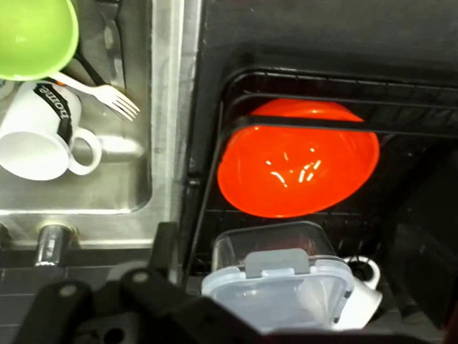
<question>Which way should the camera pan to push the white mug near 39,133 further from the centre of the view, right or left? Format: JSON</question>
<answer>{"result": "right"}</answer>
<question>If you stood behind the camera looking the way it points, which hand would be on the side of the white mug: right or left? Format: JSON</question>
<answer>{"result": "left"}</answer>
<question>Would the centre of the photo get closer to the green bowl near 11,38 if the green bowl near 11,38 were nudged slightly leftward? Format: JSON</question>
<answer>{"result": "no"}</answer>
